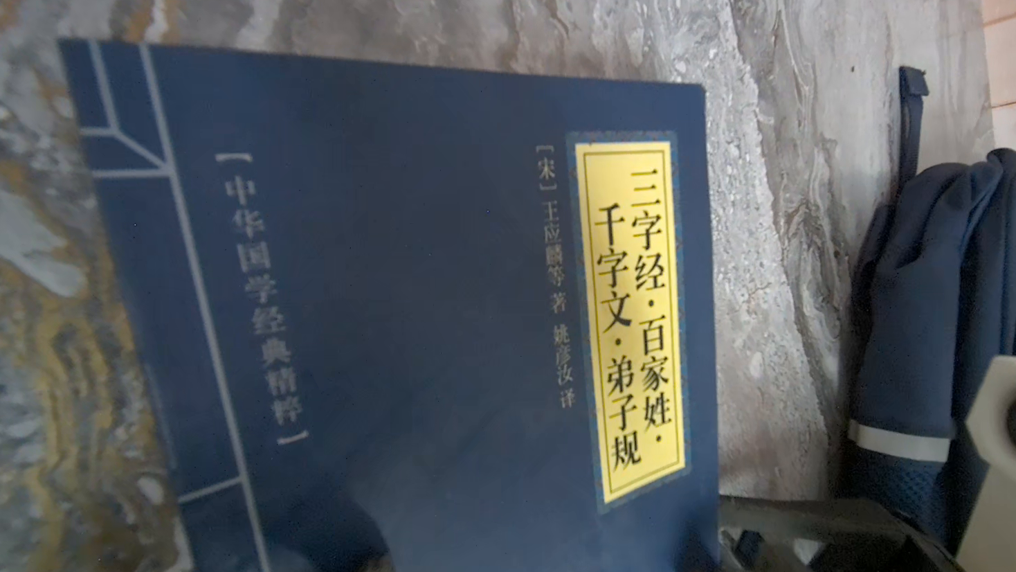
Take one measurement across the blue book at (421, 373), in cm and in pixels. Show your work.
True span ≈ 13.4 cm
Endpoints: (146, 378), (714, 369)
Span in pixels = √((714 - 146)² + (378 - 369)²) = 568 px
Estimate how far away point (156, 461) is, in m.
0.08
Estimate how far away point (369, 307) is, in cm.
9.0
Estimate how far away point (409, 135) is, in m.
0.09
